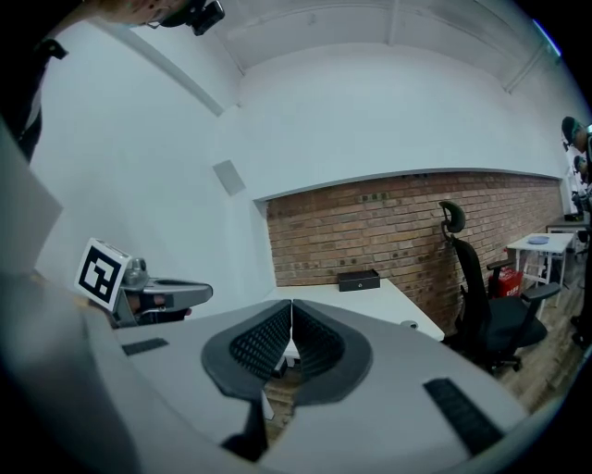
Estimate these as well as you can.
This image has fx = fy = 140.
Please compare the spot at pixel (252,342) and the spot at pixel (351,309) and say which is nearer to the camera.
The spot at pixel (252,342)
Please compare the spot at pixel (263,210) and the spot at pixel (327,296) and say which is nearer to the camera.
The spot at pixel (327,296)
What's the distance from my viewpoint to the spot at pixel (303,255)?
~38.9 in
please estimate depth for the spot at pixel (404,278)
~31.2 in
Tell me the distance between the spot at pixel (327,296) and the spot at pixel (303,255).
~13.4 in
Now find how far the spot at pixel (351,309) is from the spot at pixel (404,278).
~21.5 in
